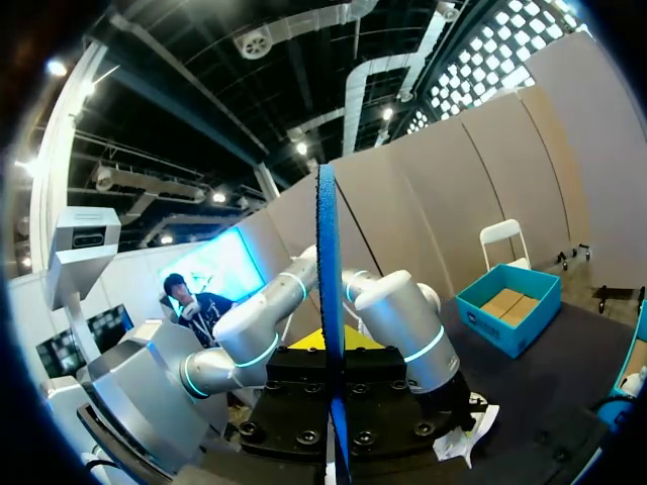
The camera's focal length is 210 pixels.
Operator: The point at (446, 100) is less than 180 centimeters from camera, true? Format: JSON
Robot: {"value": false}
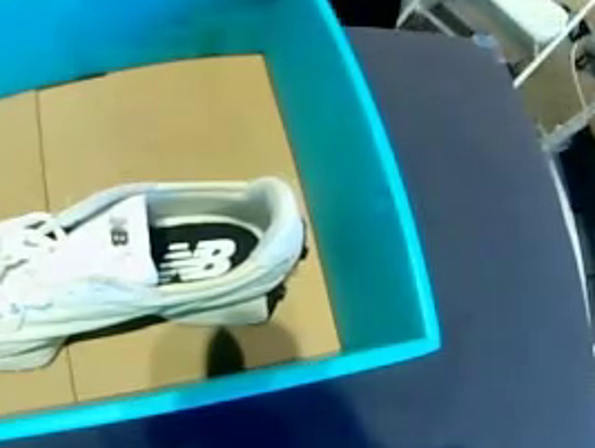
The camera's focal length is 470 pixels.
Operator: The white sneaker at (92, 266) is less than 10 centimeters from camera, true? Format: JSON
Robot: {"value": false}
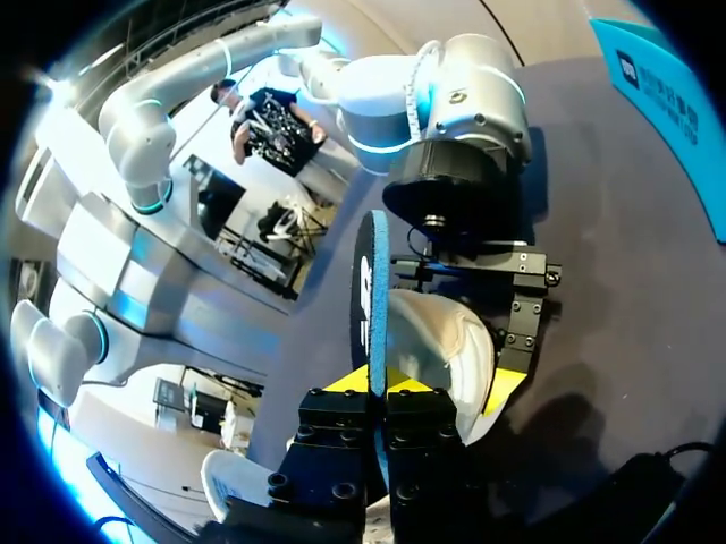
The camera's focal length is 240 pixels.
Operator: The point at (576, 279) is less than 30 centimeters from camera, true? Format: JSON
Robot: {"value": true}
